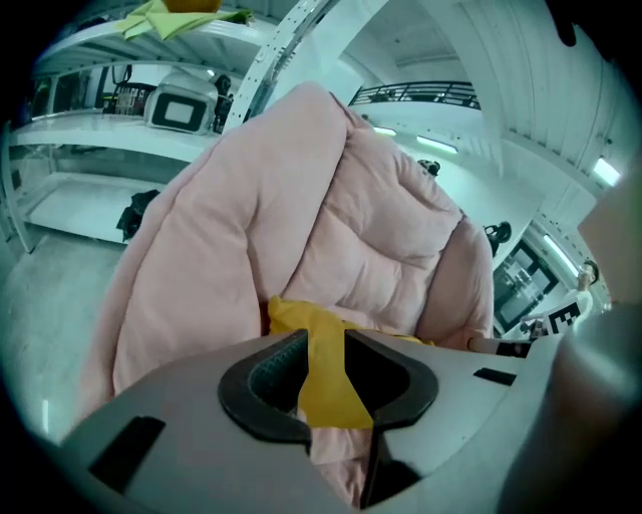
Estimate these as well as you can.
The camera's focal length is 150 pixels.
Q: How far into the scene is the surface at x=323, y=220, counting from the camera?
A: ~263 mm
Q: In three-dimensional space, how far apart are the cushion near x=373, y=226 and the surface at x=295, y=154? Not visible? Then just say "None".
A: ~188 mm
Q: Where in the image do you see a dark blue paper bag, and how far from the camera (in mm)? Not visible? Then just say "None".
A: None
